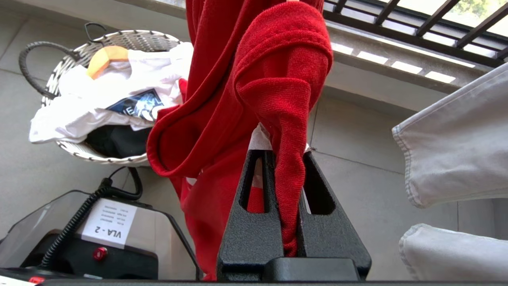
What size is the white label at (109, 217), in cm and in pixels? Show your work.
Actual size ≈ 10.0 cm
Edge pixels: (103, 244), (114, 201)
Size in pixels = √((114 − 103)² + (244 − 201)²) = 44 px
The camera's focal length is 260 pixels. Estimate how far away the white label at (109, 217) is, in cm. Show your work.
Depth = focal length × actual size / size in pixels = 260 × 10.0 / 44 = 59.1 cm
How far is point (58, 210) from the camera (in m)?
0.612
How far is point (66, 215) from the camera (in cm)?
60.9
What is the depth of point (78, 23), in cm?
100.2
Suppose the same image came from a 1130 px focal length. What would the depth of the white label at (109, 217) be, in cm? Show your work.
Depth = focal length × actual size / size in pixels = 1130 × 10.0 / 44 = 256.8 cm
